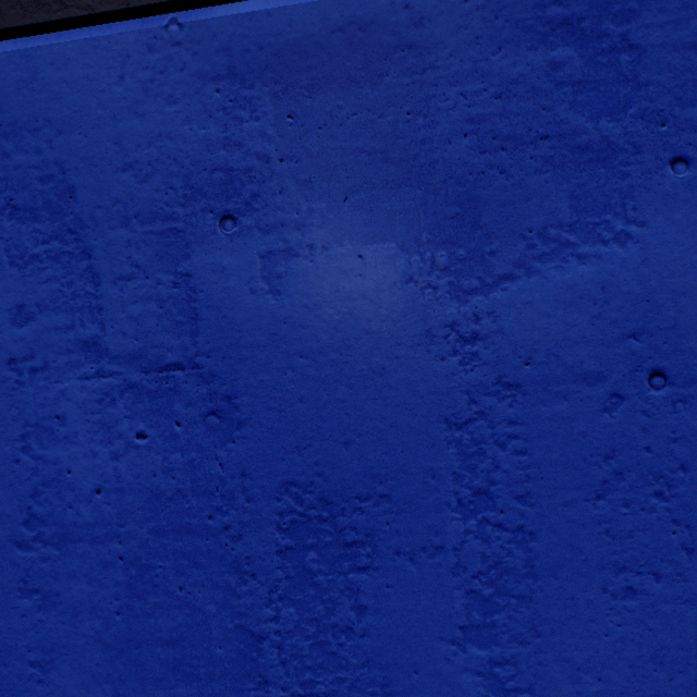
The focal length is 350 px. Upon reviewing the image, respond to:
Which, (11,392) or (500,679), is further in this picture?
(11,392)

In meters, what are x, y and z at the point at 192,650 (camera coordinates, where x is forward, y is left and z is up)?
(0.87, 0.39, -0.75)

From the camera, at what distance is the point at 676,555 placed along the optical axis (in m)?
0.80

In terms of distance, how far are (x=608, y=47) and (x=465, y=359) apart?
0.77 metres

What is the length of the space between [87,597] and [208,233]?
96 centimetres

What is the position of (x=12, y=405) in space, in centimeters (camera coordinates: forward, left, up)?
(88, 85, -14)

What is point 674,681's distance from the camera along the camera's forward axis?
2.63 feet

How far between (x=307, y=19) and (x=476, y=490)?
1.18 m

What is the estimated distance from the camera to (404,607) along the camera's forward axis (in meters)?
0.83

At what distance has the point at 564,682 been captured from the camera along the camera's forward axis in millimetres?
816

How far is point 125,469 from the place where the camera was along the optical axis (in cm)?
87

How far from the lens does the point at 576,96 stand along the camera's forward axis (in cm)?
79

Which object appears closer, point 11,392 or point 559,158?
point 559,158

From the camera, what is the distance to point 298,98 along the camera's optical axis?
830 mm

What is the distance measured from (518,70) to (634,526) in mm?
1082

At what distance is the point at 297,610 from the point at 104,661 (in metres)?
0.52

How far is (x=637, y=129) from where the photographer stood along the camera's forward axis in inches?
31.0

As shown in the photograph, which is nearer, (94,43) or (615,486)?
(615,486)

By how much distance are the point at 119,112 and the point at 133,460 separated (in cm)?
86

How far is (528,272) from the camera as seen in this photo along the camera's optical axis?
2.64 feet

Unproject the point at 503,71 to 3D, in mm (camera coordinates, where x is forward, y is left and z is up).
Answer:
(802, -357, 638)
